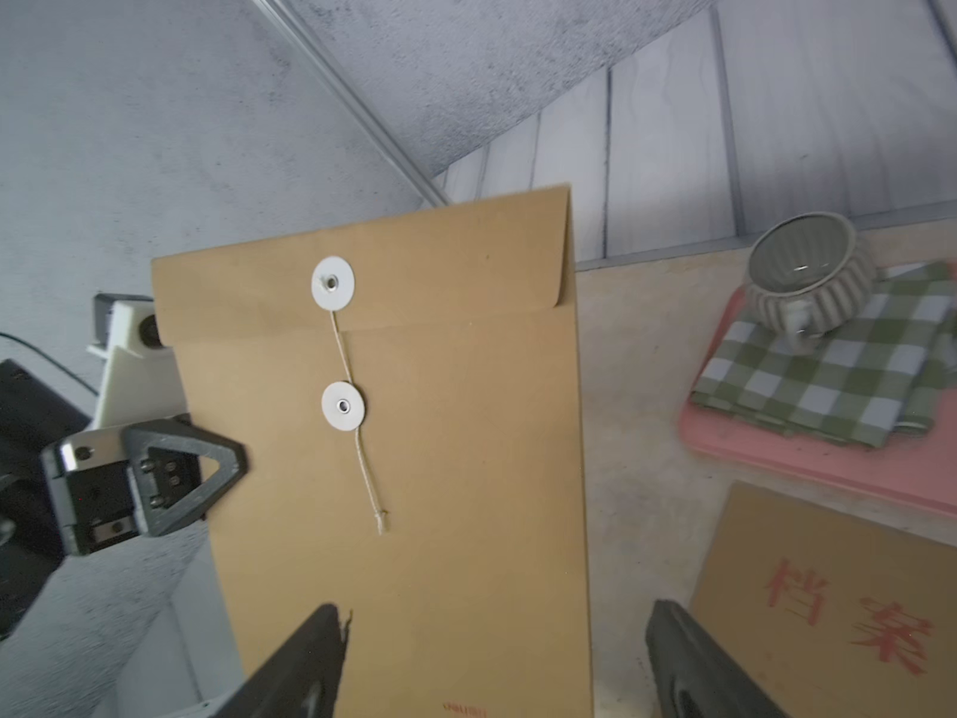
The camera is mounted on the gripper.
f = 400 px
1. Is the fingertip distance to the bag at column 429, row 559 shorter than 4 inches? (Y/N)
N
